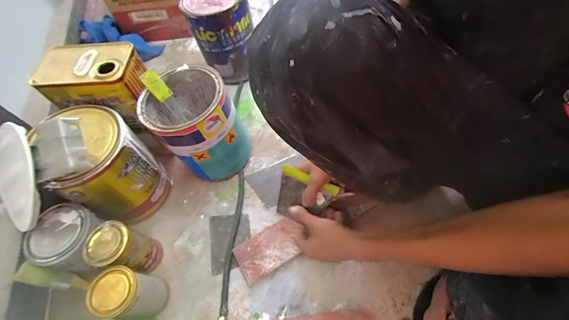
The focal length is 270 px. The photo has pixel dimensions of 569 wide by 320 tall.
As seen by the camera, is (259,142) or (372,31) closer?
(372,31)

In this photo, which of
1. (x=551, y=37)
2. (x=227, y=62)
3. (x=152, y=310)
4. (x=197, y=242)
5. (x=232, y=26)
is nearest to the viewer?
(x=551, y=37)

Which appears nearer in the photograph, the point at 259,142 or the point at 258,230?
the point at 258,230

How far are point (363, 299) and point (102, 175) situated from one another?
503 millimetres

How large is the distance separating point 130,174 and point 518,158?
56.3 cm

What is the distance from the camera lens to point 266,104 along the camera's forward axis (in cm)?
23.5

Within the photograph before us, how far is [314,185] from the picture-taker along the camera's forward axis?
0.480 m

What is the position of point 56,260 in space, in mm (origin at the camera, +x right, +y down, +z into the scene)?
(-361, 160, 425)

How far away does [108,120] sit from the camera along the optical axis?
47.6 centimetres

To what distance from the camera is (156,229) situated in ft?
1.878

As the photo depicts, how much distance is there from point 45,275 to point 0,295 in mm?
53

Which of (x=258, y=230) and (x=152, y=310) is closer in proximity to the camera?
(x=152, y=310)

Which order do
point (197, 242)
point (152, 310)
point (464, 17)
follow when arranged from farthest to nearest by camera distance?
point (197, 242), point (152, 310), point (464, 17)

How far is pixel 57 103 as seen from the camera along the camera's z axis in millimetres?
491

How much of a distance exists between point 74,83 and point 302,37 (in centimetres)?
46.3

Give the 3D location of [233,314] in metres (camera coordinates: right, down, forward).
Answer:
(-0.092, 0.281, 0.487)

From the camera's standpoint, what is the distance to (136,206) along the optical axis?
53.6cm

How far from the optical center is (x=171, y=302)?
50.5 centimetres

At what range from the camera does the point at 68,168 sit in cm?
36.8

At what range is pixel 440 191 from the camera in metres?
0.578

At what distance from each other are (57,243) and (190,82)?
1.216 ft

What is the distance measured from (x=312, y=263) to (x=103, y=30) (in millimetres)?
868

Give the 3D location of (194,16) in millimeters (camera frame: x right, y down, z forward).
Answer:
(-210, -335, 624)
